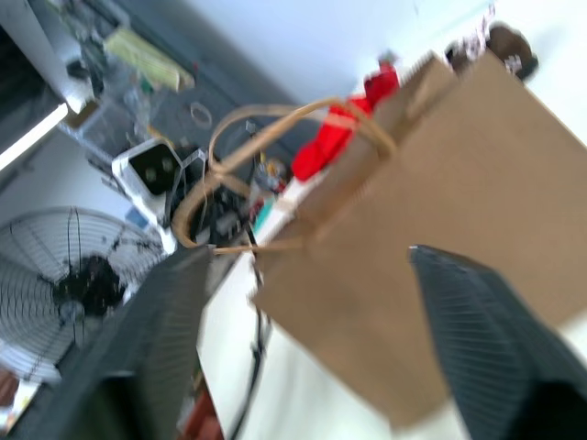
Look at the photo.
The surface at (x=159, y=309) and the surface at (x=367, y=199): distance? Measure in inches. -> ~5.7 in
What distance is the surface at (x=415, y=130) from the camera at? Measure in inches. -> ~7.3 in
Work out how far the surface at (x=441, y=155) is from the surface at (x=185, y=269). Measure in inches. -> ~6.0 in
